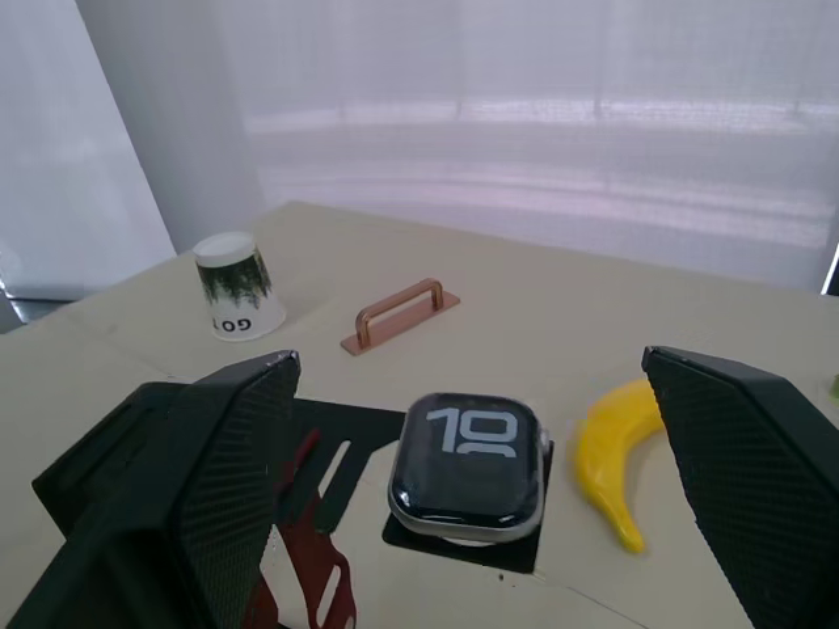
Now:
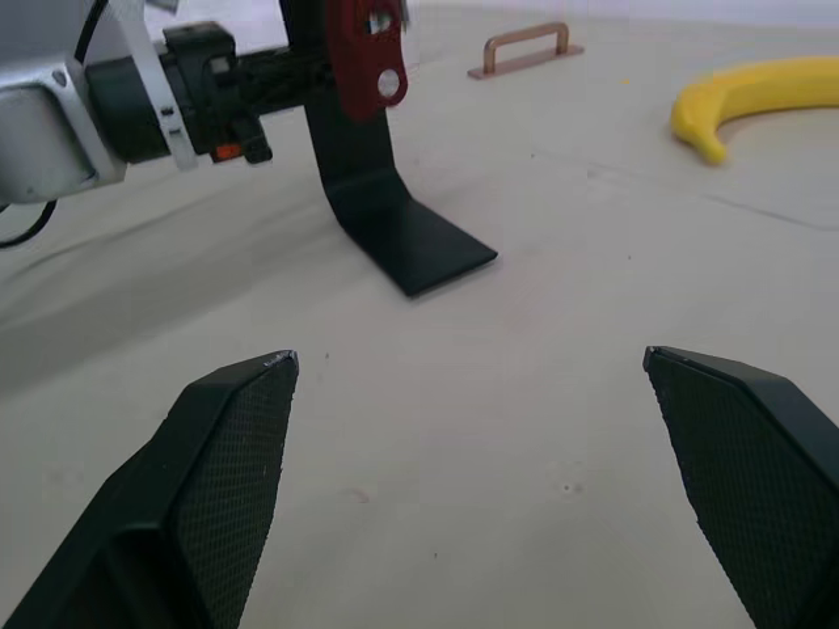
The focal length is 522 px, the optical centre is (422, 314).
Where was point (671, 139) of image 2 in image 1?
[577, 492]
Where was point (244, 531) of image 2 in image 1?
on the gripper
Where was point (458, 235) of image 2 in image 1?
out of view
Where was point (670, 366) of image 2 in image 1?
on the gripper
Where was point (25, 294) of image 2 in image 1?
out of view
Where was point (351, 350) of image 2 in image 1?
out of view
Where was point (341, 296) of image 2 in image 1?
out of view
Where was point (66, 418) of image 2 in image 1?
out of view
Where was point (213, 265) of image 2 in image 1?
out of view
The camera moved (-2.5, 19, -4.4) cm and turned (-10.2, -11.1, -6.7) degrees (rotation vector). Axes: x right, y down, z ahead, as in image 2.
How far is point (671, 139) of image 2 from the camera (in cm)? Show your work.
Match in image 1: (577, 492)
Lens distortion: small
Without the rotation = (577, 492) rotated by (10.2, 11.1, 6.7) degrees = (667, 425)
Disparity in y = 425 - 139 = 286 px
Pixels from centre = 425 - 314 = 111 px
Depth = (focal length * move down - pixels from centre * move ahead) / disparity = (522 * 19 - 111 * (-4.4)) / 286 = (9918 - (-488.4)) / 286 = 10406.4 / 286 = 36.4 cm
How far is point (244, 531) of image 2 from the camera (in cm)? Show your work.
Match in image 1: it moves with the camera, so can't triangulate
Estimated depth ~ 7.4 cm
